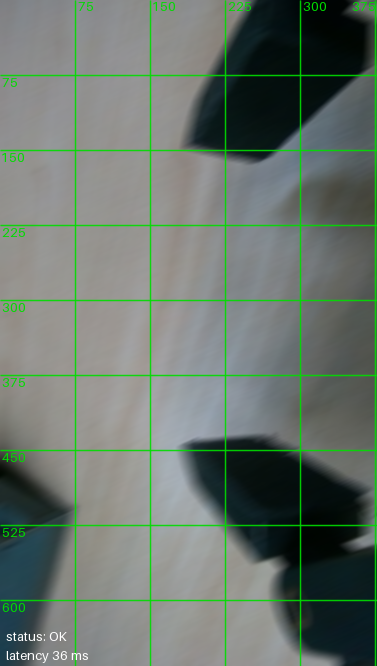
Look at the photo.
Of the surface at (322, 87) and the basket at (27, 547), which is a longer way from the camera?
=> The basket at (27, 547)
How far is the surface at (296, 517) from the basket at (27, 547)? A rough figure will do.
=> 16 cm
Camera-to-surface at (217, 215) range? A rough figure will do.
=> 13 cm
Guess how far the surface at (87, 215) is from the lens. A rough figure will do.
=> 17 cm
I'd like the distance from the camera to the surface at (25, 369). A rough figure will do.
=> 20 cm
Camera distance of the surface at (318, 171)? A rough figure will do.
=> 11 cm
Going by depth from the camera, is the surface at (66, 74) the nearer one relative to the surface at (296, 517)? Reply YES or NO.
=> NO
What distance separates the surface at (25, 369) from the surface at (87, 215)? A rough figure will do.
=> 9 cm
